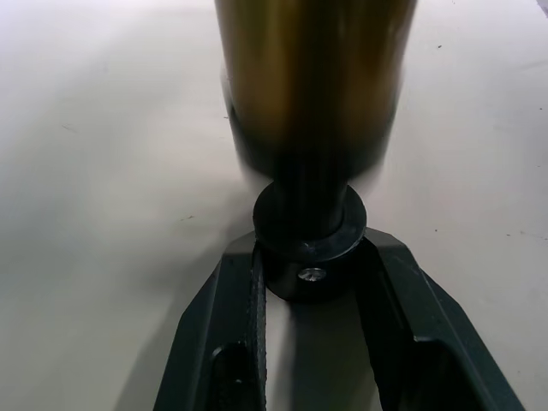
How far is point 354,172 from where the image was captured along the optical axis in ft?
0.208

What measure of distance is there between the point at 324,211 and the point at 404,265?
0.020 metres

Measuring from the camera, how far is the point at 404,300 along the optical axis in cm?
6.3

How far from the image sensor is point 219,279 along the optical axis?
7.0 cm

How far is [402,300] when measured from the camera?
0.063 meters

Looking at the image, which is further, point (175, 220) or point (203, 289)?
point (175, 220)

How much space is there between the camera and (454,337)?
59 mm

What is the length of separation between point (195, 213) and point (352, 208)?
5.9 centimetres

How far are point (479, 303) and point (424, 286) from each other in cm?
4.5

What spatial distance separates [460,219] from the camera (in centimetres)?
11.4

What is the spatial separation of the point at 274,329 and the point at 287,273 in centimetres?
2.2

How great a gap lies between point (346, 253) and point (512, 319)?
5.7 centimetres

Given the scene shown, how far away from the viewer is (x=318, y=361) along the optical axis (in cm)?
8.8

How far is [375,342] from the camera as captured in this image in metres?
0.072

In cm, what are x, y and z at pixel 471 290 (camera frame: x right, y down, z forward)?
(5.8, 2.5, 9.8)

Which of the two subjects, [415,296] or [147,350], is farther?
[147,350]

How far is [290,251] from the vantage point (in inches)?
3.03

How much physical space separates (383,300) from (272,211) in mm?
32

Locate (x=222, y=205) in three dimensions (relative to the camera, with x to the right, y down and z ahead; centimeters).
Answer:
(-1.8, 0.0, 12.0)

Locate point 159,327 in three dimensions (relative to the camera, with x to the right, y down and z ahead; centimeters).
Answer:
(-3.2, 3.5, 9.5)

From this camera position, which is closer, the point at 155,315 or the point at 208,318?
the point at 208,318
